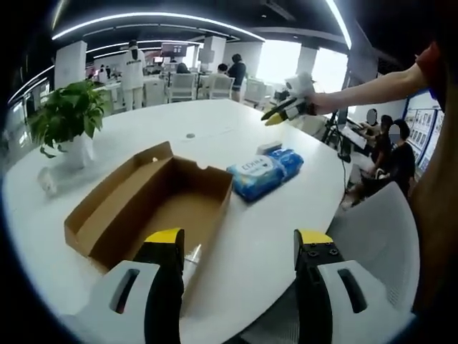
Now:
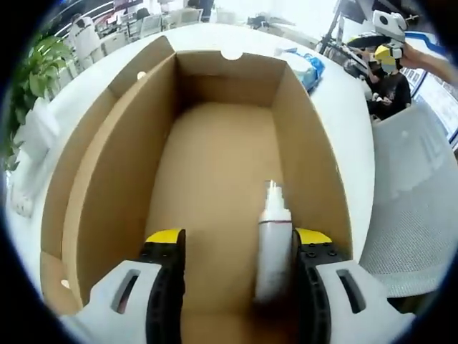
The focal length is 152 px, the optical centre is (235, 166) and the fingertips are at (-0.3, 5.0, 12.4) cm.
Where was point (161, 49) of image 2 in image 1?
[166, 150]
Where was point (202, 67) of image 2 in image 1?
[187, 169]
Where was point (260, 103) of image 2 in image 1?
[217, 197]
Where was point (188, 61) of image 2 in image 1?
[179, 163]
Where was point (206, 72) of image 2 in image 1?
[188, 172]
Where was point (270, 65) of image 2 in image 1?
[223, 176]
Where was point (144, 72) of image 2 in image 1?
[156, 159]
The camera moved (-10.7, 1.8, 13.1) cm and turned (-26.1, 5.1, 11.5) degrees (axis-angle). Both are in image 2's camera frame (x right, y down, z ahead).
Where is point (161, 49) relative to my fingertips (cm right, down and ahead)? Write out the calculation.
Same point in image 1: (166, 150)
Lens distortion: too large to triangulate
Depth by eye ≈ 14.4 cm
Right of the camera ≈ -10.2 cm
Down from the camera ≈ -16.0 cm
From the fingertips = (right, down, depth) - fingertips = (-10.2, -16.0, 14.4) - (-0.3, 5.0, 12.4) = (-9.9, -21.0, 2.0) cm
If I closed now, would that point be between the fingertips? no
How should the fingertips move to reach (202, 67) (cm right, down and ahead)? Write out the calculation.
Same point in image 1: (187, 169)
Lens distortion: large, but it mostly cancels out here
With the camera's turn undone = (187, 169) rotated by (26.1, -5.1, -11.5) degrees = (161, 107)
Parallax in x = 161 - 202 = -41 px
Pixels from centre = 161 - 235 = -74 px
Depth = (focal length · move right - pixels from centre · move ahead) / parallax = (152 · (-10.7) - (-74) · 13.1) / (-41) = (-1626.4 - (-969.4)) / (-41) = -657 / (-41) = 16.0 cm
Right of the camera ≈ -4.1 cm
Down from the camera ≈ -12.4 cm
From the fingertips = (right, down, depth) - fingertips = (-4.1, -12.4, 16.0) - (-0.3, 5.0, 12.4) = (-3.8, -17.4, 3.6) cm
If I closed now, would that point be between the fingertips? no
